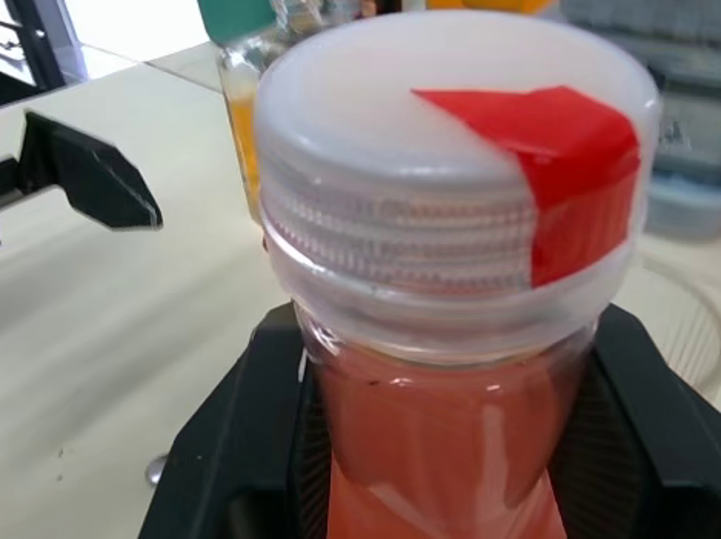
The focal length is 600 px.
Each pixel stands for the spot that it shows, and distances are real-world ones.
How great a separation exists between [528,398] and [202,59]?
0.682 metres

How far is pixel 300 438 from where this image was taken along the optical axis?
0.197ft

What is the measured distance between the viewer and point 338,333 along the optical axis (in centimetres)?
6.2

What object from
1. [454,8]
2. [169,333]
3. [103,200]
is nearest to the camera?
[103,200]

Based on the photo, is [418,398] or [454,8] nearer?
[418,398]

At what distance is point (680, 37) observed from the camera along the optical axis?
36.3 cm

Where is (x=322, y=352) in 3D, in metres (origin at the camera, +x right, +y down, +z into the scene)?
(-0.004, 0.009, 0.066)

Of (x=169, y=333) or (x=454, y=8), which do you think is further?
(x=454, y=8)

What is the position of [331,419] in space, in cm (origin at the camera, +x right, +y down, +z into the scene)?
(-0.3, 1.8, 7.1)

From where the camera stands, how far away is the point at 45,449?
27.4cm

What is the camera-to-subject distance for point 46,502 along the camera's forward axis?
0.253 metres

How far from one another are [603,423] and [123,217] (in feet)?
0.582

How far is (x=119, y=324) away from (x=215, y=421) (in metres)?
0.300

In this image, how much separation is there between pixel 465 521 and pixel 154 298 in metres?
0.308

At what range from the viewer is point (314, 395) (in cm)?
6.7

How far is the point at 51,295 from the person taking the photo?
0.359m

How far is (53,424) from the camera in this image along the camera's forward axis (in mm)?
285

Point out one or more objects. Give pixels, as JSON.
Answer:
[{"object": "cap", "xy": [455, 177]}]
